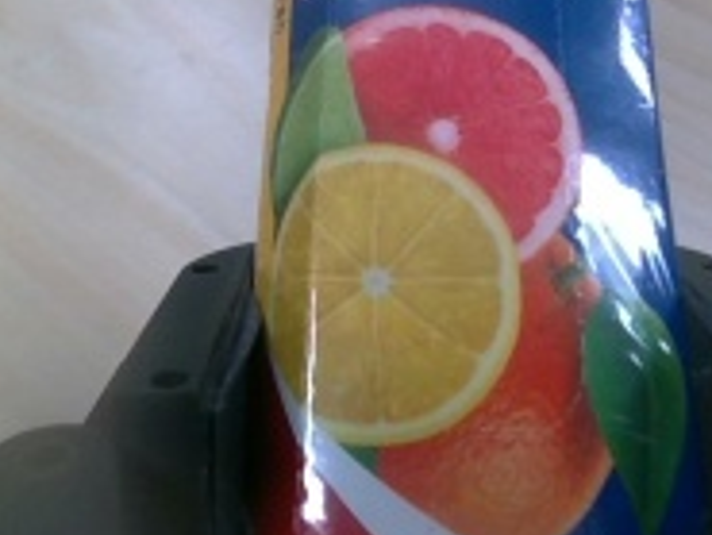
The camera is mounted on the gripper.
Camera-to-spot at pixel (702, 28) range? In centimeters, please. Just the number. 22
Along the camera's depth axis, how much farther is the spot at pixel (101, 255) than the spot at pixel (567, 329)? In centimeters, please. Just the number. 15
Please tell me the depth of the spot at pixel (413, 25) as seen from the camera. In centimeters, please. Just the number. 9
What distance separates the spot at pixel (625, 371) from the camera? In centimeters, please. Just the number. 8
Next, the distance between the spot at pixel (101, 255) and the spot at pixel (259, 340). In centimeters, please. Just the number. 16
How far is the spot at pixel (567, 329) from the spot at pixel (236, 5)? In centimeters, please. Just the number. 19
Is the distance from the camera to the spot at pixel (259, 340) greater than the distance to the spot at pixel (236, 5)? No.
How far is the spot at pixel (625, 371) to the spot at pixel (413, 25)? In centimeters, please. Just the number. 4
